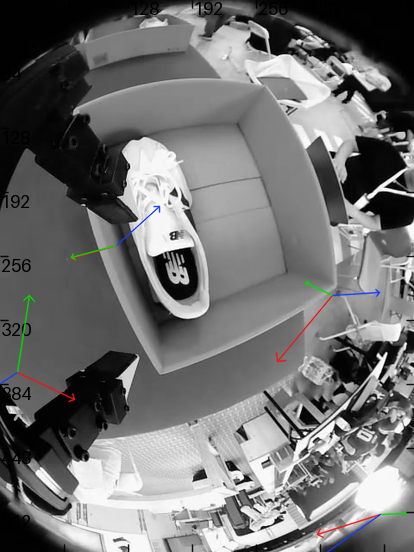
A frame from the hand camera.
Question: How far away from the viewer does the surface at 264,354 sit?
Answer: 41.2 cm

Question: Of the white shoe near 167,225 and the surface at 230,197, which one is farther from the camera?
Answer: The surface at 230,197

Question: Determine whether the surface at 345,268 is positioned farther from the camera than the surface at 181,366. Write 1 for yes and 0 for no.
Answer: 1

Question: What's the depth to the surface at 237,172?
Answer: 29.4 cm

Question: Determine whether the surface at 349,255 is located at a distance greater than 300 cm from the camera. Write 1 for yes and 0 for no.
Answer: 0

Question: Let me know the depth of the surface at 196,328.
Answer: 27.2 cm

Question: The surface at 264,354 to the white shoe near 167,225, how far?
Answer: 37.3 cm

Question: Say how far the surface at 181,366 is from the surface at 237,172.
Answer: 34.2 cm

